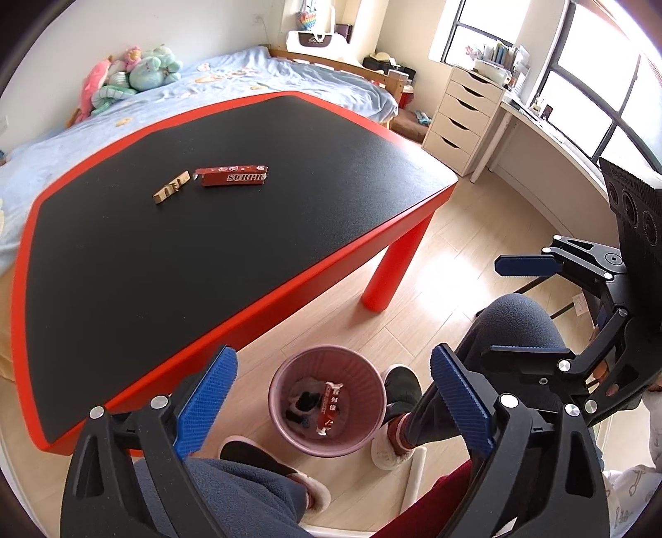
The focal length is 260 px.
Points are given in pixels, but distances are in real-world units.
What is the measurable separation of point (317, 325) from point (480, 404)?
0.651 metres

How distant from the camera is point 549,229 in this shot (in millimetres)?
1390

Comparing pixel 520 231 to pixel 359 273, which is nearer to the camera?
pixel 359 273

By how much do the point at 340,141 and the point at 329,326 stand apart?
48.9cm

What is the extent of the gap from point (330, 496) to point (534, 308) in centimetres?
56.9

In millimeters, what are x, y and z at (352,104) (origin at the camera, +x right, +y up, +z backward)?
(64, 621, -740)

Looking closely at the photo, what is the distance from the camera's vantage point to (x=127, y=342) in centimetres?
15.6

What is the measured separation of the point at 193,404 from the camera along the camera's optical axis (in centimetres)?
7.1

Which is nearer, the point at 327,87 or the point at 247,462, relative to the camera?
the point at 247,462

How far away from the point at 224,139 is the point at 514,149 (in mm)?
2033

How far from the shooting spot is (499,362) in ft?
0.368

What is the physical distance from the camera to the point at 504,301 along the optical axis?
25.1cm

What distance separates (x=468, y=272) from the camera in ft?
3.054

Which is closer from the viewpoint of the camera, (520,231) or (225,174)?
(225,174)

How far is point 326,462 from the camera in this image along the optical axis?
19.74 inches

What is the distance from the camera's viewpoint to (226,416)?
0.522 metres

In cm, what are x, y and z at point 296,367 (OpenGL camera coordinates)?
(-7.6, -17.4, -48.8)

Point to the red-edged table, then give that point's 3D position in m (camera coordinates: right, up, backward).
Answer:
(290,286), at (-0.037, -0.005, -0.215)

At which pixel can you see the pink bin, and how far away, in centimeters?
(327, 402), 53.8 centimeters
